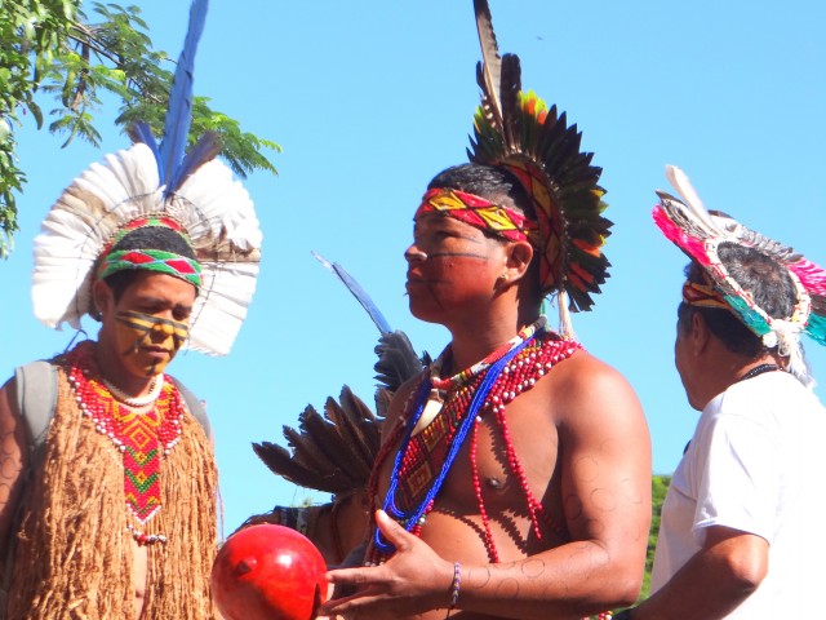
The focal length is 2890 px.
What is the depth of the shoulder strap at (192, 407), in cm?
1098.4
